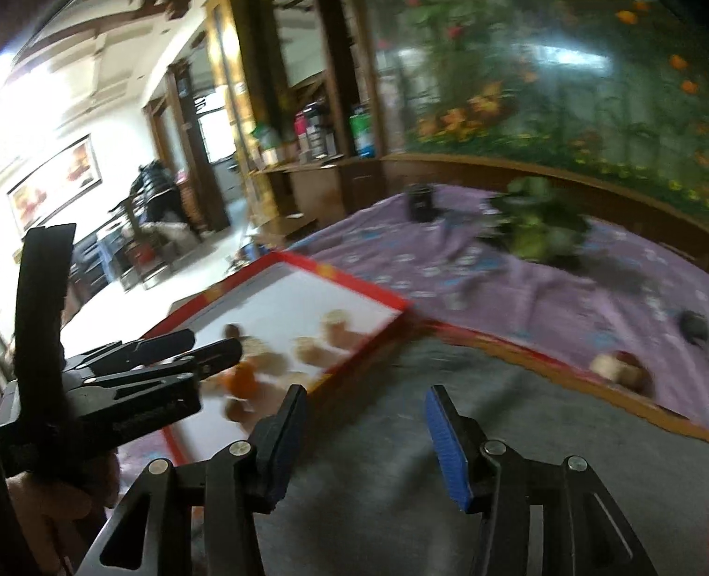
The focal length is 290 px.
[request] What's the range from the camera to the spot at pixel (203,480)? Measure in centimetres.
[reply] 6
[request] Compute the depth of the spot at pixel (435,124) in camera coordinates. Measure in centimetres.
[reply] 120
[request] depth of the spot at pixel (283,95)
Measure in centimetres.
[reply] 183
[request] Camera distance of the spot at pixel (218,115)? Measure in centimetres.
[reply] 363
